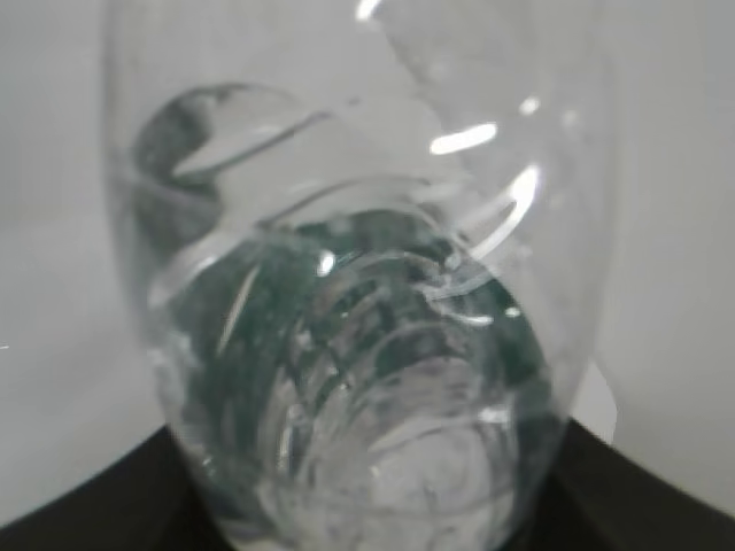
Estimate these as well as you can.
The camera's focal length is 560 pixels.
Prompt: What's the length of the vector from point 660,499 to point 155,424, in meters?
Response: 0.190

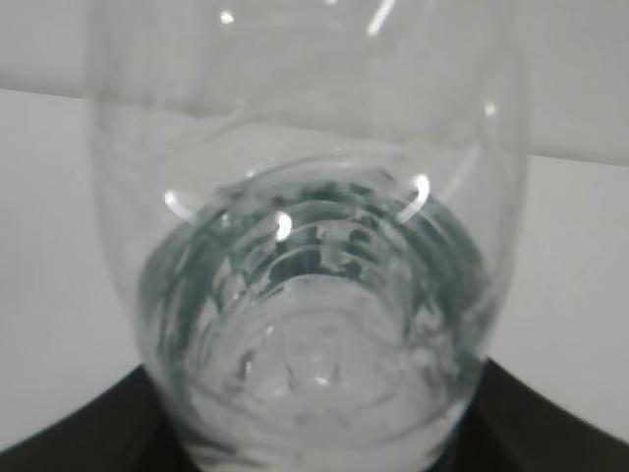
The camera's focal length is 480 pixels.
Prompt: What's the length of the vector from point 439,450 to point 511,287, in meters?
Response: 0.251

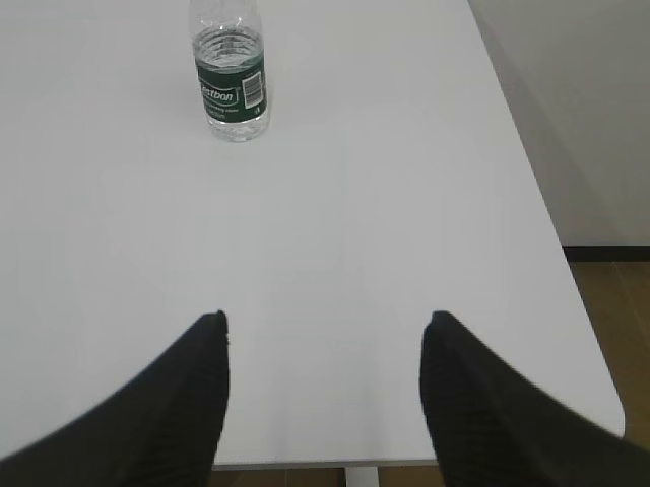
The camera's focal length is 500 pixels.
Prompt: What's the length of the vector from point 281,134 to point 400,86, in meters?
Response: 0.141

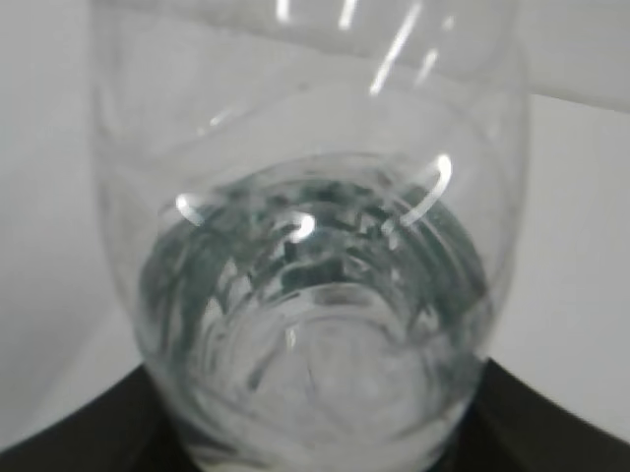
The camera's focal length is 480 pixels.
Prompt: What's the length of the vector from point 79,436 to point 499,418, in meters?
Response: 0.059

